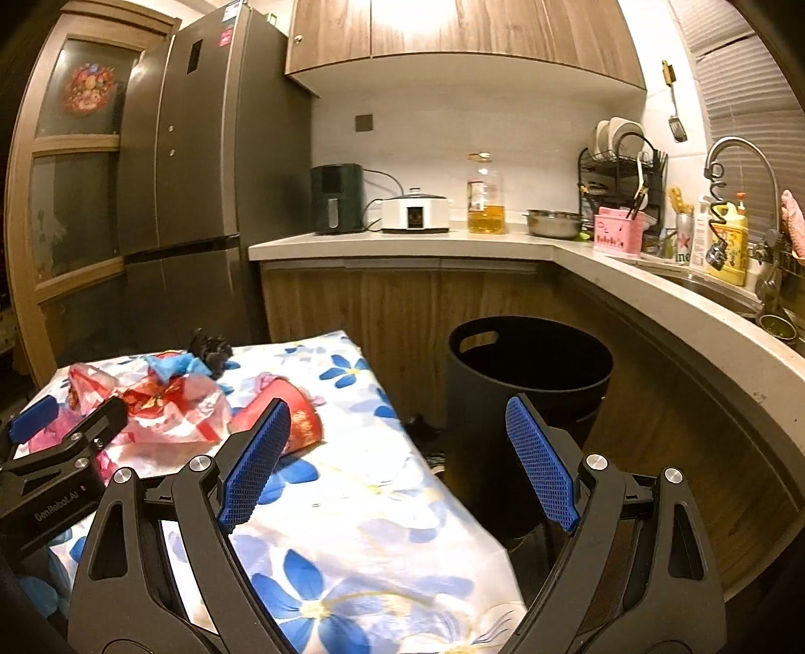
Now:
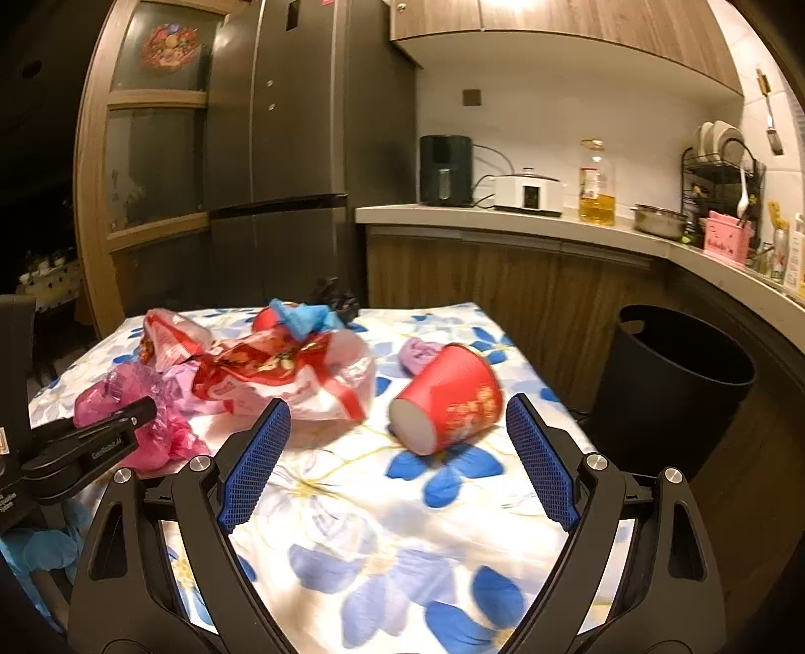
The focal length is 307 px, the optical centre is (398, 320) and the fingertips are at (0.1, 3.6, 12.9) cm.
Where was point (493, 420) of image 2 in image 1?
[314, 437]
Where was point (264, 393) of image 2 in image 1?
[144, 424]
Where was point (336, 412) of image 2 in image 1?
[195, 436]
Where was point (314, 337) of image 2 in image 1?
[173, 381]
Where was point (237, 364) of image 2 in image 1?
[129, 405]
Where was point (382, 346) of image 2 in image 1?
[250, 380]
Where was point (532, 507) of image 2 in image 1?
[340, 507]
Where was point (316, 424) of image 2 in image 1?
[186, 446]
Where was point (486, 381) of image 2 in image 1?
[301, 406]
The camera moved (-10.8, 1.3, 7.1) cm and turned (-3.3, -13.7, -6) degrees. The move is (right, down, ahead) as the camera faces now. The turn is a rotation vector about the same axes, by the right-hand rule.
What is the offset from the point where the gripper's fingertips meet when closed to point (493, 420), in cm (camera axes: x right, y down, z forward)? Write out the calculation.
In image 1: (314, 437)
Lens distortion: too large to triangulate
Depth by eye ≈ 24.7 cm
Right of the camera ≈ 8.2 cm
Down from the camera ≈ 8.7 cm
Offset = (right, down, depth) - fingertips = (8.2, 8.7, 24.7) - (0.1, 3.6, 12.9) = (8.1, 5.1, 11.8) cm
Between the fingers? no
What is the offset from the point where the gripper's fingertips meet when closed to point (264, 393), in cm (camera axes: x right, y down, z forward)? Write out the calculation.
In image 1: (144, 424)
Lens distortion: too large to triangulate
Depth by eye ≈ 20.8 cm
Right of the camera ≈ -10.0 cm
Down from the camera ≈ 5.5 cm
Offset = (right, down, depth) - fingertips = (-10.0, 5.5, 20.8) - (0.1, 3.6, 12.9) = (-10.1, 1.9, 7.9) cm
Between the fingers? no
